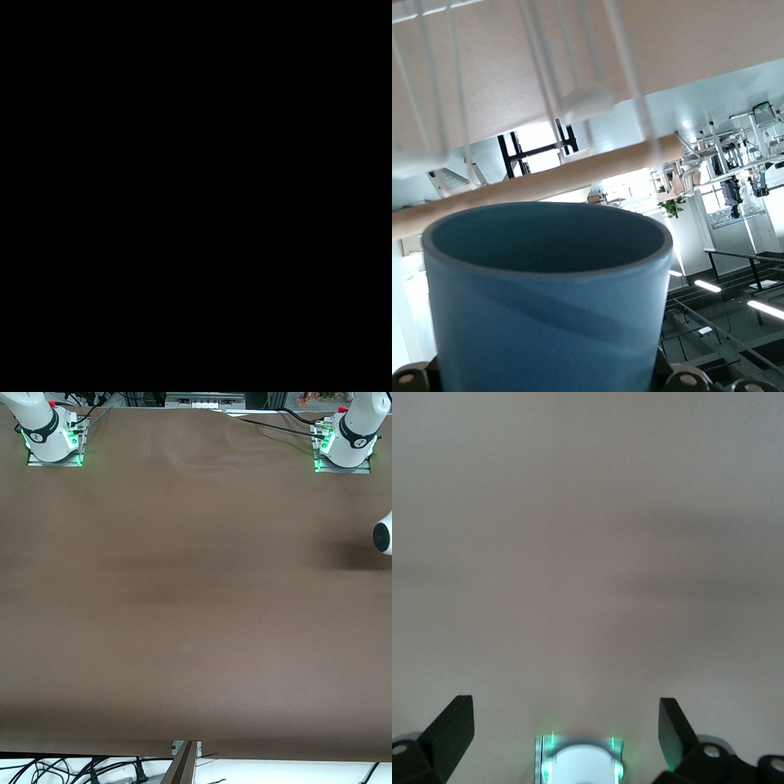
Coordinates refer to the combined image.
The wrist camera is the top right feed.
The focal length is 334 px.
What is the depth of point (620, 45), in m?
0.37
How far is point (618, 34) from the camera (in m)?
0.35
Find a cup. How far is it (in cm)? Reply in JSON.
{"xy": [546, 300], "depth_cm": 7.0}
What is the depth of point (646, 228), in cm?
11.6
